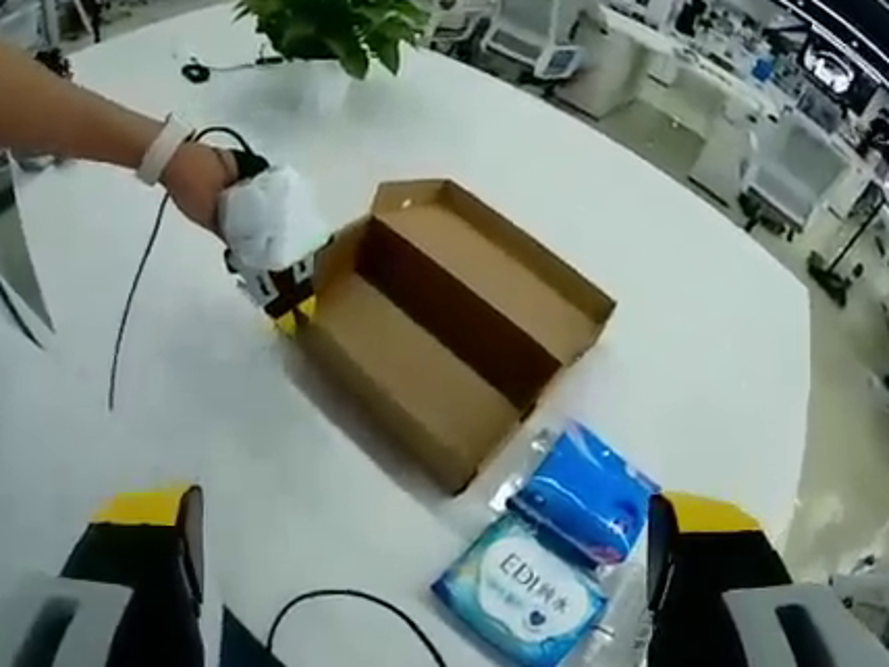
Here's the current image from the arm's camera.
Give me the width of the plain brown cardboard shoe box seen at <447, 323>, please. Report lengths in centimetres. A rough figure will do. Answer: Around 30 centimetres, I'd say.
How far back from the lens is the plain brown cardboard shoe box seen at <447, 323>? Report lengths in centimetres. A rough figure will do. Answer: It's roughly 51 centimetres from the lens.
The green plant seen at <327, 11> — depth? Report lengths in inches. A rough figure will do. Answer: I'd say 26 inches.
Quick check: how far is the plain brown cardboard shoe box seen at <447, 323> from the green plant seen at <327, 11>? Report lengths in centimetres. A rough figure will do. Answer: 61 centimetres or so.
